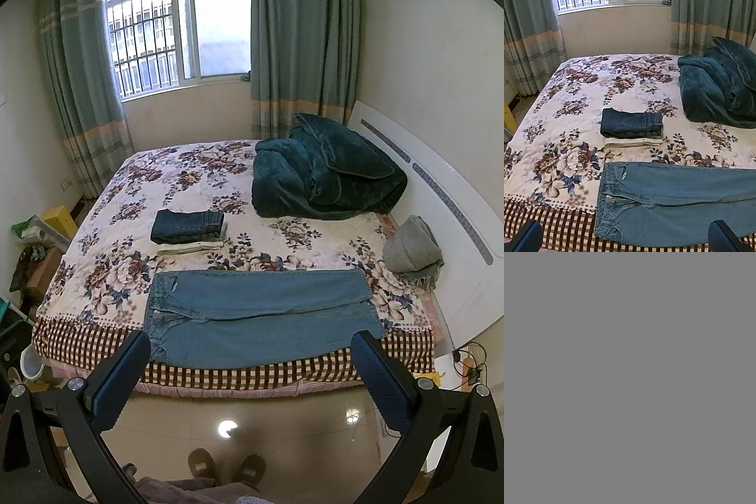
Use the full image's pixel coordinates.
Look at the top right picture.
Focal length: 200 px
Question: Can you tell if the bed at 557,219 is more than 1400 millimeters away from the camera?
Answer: no

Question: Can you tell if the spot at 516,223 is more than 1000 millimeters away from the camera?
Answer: no

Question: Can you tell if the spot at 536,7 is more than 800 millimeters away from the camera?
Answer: yes

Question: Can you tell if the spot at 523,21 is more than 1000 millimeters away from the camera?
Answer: yes

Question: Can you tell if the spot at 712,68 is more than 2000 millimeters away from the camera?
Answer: no

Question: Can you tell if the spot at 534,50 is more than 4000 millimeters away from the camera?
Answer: no

